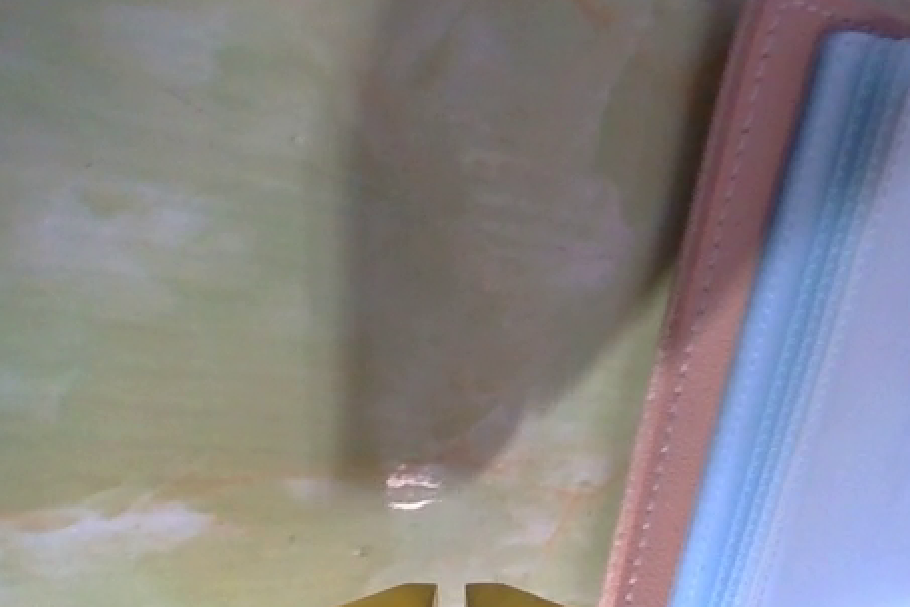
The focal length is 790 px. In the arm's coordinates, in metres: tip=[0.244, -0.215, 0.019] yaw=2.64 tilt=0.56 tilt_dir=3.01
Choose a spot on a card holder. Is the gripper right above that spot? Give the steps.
Card holder: pixel (884, 368)
Going straight down, the gripper lands at: (420, 542)
Gap right in the image ≈ 0.070 m
Gap up in the image ≈ 0.017 m
Image right, in the arm's axes = (cos(yaw), sin(yaw)) = (cos(2.64), sin(2.64)) = (-0.877, 0.481)
Image up, in the arm's axes = (-sin(yaw), cos(yaw)) = (-0.481, -0.877)
Move = gap right · image right + gap up · image up = 0.070 · (-0.877, 0.481) + 0.017 · (-0.481, -0.877) = (-0.070, 0.019) m
Target = tip + move = (0.244, -0.215) + (-0.070, 0.019) = (0.174, -0.196) m
Distance to move = √((-0.070)² + 0.019²) = 0.073 m
Lined up (within 0.02 m)? 0.073 ≥ 0.02, so no
